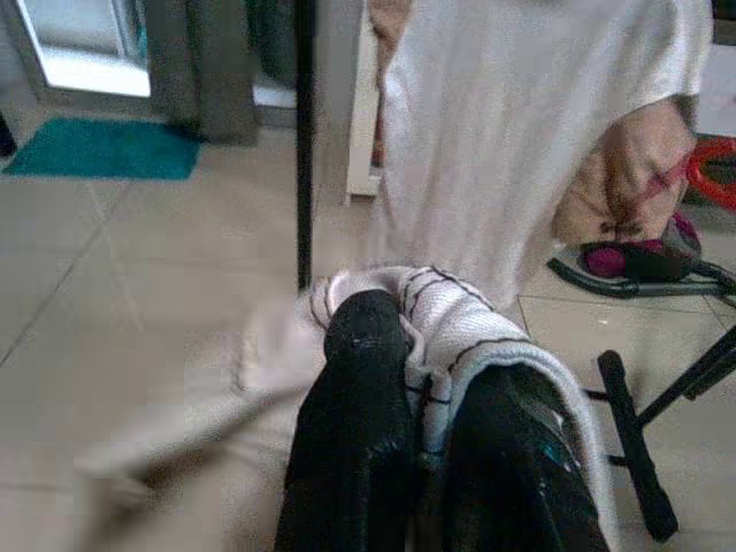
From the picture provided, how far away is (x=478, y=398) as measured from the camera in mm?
63

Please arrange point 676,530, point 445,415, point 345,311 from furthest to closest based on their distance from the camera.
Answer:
point 676,530 > point 345,311 > point 445,415

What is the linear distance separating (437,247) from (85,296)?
2.526 ft

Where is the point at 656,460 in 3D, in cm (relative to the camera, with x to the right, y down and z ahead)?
(54.3, 35.2, 89.5)

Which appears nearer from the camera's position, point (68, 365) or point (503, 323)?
point (503, 323)

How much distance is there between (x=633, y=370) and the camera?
1.038m

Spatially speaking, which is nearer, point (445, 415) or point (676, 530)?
point (445, 415)

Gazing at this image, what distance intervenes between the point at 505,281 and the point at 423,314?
1.698 ft

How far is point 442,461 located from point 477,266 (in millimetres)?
541

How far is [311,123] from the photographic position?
530mm

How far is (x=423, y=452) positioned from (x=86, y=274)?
1.125 m

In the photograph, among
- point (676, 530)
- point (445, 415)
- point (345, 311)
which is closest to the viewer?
point (445, 415)

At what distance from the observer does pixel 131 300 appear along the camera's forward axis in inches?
37.97

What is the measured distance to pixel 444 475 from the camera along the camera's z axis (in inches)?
2.44

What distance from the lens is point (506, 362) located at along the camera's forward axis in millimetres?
66

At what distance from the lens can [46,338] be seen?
884mm

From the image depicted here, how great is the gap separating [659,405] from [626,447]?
107 mm

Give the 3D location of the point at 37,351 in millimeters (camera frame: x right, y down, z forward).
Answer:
(-631, 138, 867)

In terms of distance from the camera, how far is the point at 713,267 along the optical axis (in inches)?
48.27

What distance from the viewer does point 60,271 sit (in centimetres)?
99.5

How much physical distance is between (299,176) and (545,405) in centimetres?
55.1

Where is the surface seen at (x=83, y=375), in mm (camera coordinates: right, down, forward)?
(-530, 178, 846)

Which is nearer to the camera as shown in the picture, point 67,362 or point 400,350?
point 400,350
